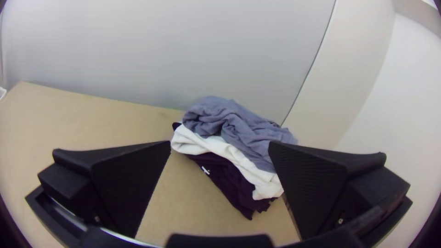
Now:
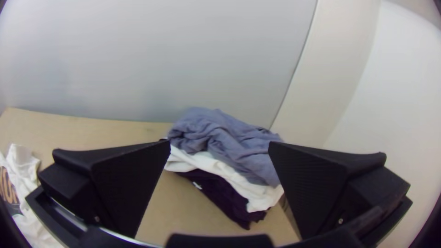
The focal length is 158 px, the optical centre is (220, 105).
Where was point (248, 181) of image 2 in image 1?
[256, 167]
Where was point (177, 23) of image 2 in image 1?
[199, 15]
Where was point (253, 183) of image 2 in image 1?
[262, 169]
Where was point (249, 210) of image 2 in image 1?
[254, 197]
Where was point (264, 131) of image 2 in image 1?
[275, 125]
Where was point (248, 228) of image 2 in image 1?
[250, 218]
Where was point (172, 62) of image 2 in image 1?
[191, 52]
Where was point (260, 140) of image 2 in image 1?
[270, 131]
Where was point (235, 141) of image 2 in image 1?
[248, 127]
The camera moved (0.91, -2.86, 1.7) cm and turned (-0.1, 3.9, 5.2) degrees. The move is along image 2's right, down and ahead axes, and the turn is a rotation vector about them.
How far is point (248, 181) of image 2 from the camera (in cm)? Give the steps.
Match in image 1: (256, 167)
Lens distortion: too large to triangulate
Depth by eye ≈ 25.9 cm
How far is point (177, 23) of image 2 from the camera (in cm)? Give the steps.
Match in image 1: (199, 15)
Lens distortion: too large to triangulate
Depth by eye ≈ 41.6 cm
